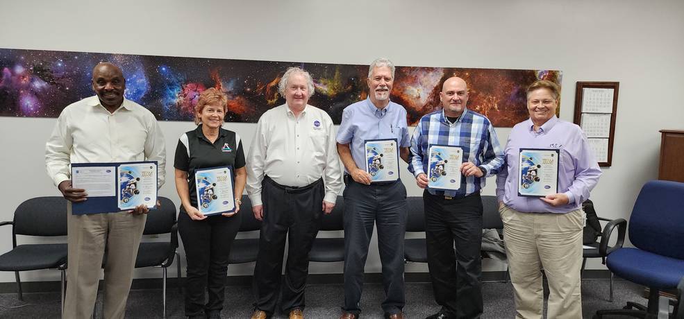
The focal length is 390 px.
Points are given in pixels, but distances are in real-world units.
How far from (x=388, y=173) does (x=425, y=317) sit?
133 centimetres

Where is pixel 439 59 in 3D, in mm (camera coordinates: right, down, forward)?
(977, -1001, 3859)

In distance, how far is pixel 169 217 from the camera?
3500mm

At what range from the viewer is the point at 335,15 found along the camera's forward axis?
3707 millimetres

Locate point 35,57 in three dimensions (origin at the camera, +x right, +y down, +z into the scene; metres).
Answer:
(-2.66, -0.88, 3.36)

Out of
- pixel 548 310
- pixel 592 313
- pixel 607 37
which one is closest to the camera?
pixel 548 310

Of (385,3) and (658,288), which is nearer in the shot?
(658,288)

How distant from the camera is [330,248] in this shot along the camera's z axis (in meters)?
3.43

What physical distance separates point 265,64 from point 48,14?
188cm

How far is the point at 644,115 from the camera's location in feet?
13.4

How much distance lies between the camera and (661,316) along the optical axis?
2.41m

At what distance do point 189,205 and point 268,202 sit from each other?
55cm

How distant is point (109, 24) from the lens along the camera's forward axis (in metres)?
3.44

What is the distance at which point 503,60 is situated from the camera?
12.9ft

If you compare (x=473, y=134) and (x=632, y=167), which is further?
(x=632, y=167)

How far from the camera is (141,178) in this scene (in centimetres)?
248

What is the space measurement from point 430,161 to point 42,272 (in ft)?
11.8

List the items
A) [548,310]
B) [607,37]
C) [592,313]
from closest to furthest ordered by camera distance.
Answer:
[548,310], [592,313], [607,37]

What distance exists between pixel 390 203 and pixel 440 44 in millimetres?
1876

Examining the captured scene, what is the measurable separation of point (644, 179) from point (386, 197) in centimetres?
318

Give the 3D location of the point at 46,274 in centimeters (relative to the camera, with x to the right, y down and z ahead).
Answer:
(-270, 106, 354)

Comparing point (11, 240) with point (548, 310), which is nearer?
point (548, 310)

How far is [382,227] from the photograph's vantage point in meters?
2.91
